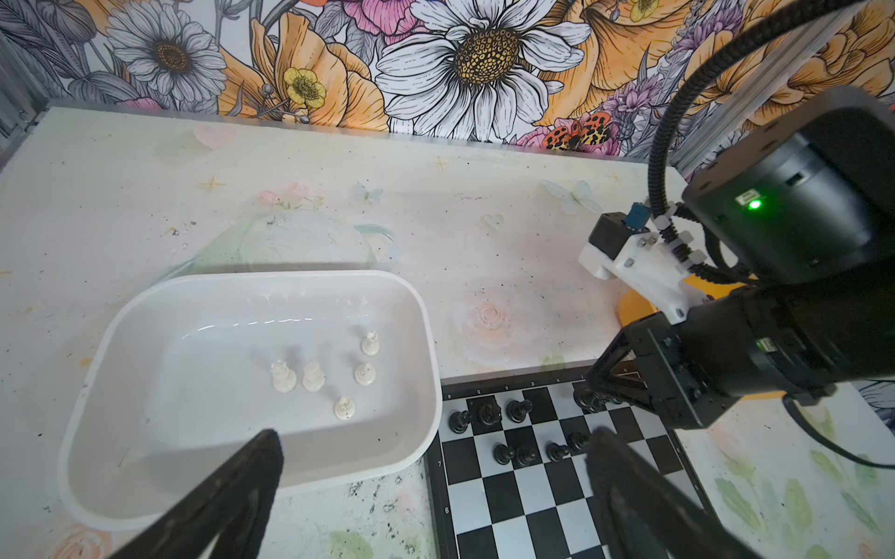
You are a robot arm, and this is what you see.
Facing the camera, which way do I nudge the white chessmen near (284, 375) so it gets nearer the black pawn near (517, 408), my right or left?
Options: left | right
left
The white chessmen near (284, 375) would linger in the frame longest under a pan in which direction, left or right?
Options: left | right
left
